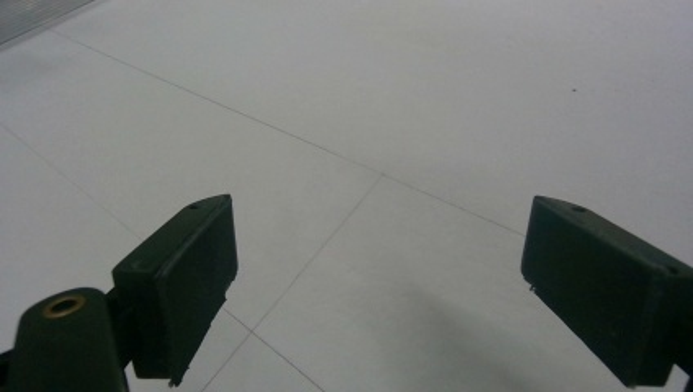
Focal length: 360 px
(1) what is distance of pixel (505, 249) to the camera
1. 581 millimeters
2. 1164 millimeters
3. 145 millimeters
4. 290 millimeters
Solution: 3
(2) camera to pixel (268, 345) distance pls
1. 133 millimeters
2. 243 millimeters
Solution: 1
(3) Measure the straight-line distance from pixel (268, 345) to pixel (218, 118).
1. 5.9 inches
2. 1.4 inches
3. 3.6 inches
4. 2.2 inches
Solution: 1
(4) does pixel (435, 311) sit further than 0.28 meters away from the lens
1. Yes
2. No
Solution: 2
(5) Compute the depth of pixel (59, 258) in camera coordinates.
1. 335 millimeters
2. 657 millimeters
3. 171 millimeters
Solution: 3
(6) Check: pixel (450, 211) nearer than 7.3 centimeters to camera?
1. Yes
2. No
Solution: 2
